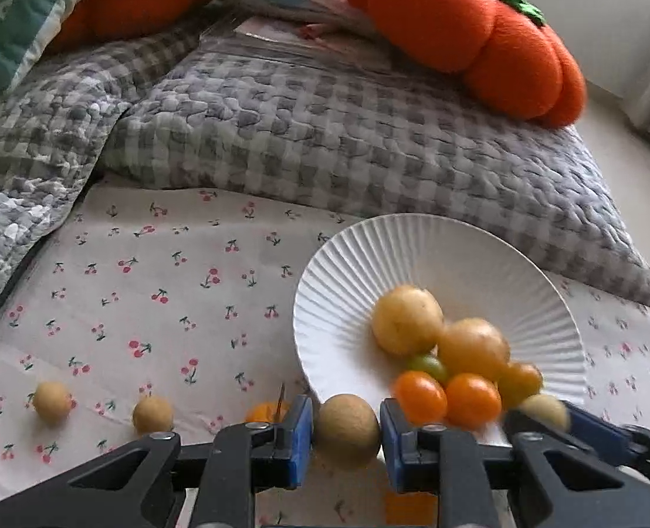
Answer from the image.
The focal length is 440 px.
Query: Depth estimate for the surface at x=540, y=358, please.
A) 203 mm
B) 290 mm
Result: B
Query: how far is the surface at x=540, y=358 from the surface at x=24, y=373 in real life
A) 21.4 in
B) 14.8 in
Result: B
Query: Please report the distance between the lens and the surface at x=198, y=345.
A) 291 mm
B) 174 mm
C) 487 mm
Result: A
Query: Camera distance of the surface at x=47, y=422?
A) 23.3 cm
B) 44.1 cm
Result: A
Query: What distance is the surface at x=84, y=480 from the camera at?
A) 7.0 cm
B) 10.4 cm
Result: A
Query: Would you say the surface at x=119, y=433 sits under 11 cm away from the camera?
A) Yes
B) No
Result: B
